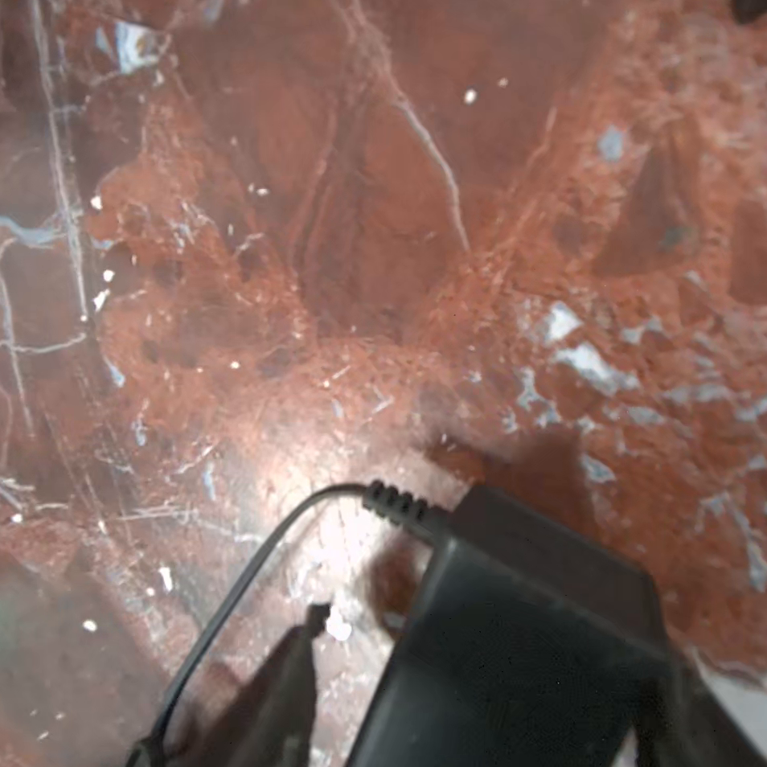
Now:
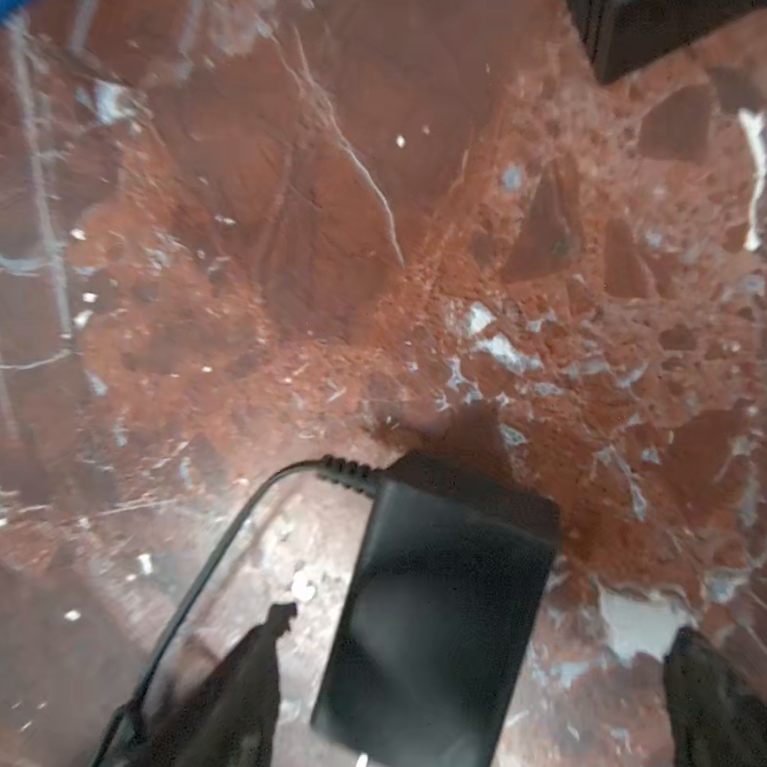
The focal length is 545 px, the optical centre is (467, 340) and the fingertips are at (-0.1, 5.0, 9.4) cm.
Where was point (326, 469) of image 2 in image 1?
[371, 500]
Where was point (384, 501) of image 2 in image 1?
[441, 559]
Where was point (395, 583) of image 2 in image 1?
[443, 661]
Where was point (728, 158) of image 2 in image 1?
out of view
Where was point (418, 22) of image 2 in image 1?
out of view
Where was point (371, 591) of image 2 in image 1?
[414, 663]
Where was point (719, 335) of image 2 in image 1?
out of view
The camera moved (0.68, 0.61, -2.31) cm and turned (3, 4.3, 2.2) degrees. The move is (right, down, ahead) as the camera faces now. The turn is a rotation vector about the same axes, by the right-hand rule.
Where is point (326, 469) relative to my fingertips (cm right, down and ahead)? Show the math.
In image 1: (371, 500)
Lens distortion: small
Corrected for the turn = (371, 500) rotated by (-3, -4.3, -2.2) degrees = (333, 539)
Shift in y = 539 - 469 = 70 px
Pixels from centre = 539 - 340 = 199 px
Depth = (focal length × move down - pixels from centre × move ahead) / shift = (545 × 0.61 - 199 × (-2.31)) / 70 = (332.45 - (-459.69)) / 70 = 792.14 / 70 = 11.3 cm
Right of the camera ≈ -2.9 cm
Down from the camera ≈ 2.5 cm
Offset = (right, down, depth) - fingertips = (-2.9, 2.5, 11.3) - (-0.1, 5.0, 9.4) = (-2.8, -2.5, 1.9) cm
Is that point where the fingertips would close? no
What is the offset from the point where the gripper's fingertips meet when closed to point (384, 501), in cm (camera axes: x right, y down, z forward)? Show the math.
In image 1: (441, 559)
Lens distortion: small
Corrected for the turn = (441, 559) rotated by (-3, -4.3, -2.2) degrees = (408, 596)
Shift in y = 596 - 501 = 95 px
Pixels from centre = 596 - 340 = 256 px
Depth = (focal length × move down - pixels from centre × move ahead) / shift = (545 × 0.61 - 256 × (-2.31)) / 95 = (332.45 - (-591.36)) / 95 = 923.81 / 95 = 9.7 cm
Right of the camera ≈ -1.5 cm
Down from the camera ≈ 2.7 cm
Offset = (right, down, depth) - fingertips = (-1.5, 2.7, 9.7) - (-0.1, 5.0, 9.4) = (-1.4, -2.3, 0.3) cm
Is that point where the fingertips would close? no
